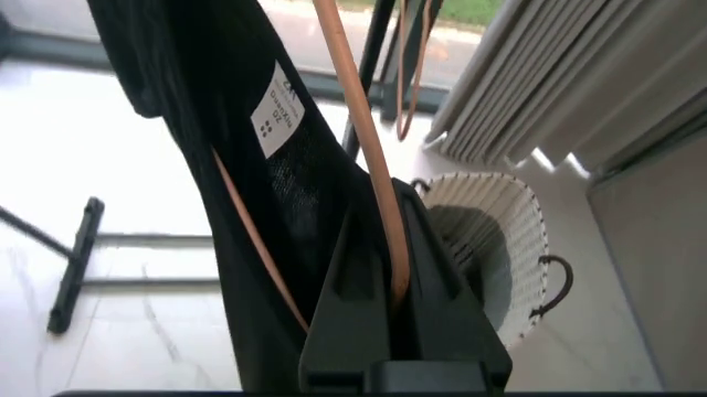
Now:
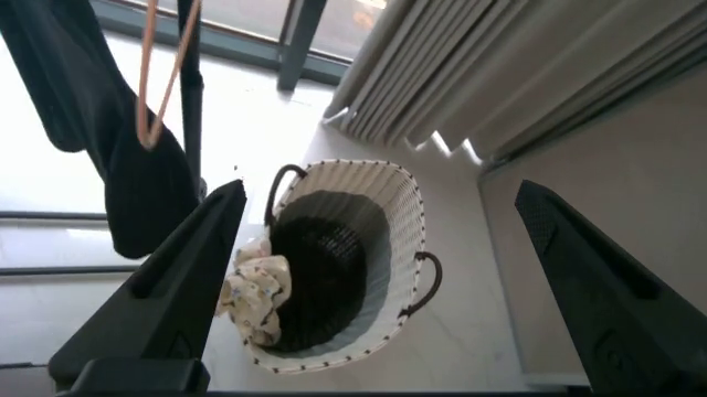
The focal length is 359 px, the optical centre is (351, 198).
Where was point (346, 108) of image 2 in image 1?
[445, 132]
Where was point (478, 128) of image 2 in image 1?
[582, 142]
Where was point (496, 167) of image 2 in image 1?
[606, 178]
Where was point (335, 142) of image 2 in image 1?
[436, 165]
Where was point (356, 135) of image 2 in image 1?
[456, 156]
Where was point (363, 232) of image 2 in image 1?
[477, 243]
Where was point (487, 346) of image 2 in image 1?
[620, 371]
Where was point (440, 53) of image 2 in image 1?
[541, 68]
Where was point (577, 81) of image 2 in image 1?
[699, 75]
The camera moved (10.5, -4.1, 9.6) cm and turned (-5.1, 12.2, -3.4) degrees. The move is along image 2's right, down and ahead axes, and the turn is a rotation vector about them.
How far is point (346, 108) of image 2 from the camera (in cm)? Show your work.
In image 1: (445, 132)
Lens distortion: small
Without the rotation = (445, 132) rotated by (5.1, -12.2, 3.4) degrees = (372, 104)
Shift in x = 372 − 346 = 26 px
Pixels from centre = 372 − 351 = 21 px
Depth = (focal length × move right − pixels from centre × move ahead) ÷ shift = (359 × 10.5 − 21 × 9.6) ÷ 26 = (3769.5 − 201.6) ÷ 26 = 3567.9 ÷ 26 = 137.2 cm
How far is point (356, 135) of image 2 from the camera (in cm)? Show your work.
In image 1: (456, 156)
Lens distortion: small
Without the rotation = (456, 156) rotated by (5.1, -12.2, 3.4) degrees = (381, 129)
Shift in x = 381 − 356 = 25 px
Pixels from centre = 381 − 351 = 30 px
Depth = (focal length × move right − pixels from centre × move ahead) ÷ shift = (359 × 10.5 − 30 × 9.6) ÷ 25 = (3769.5 − 288) ÷ 25 = 3481.5 ÷ 25 = 139.3 cm
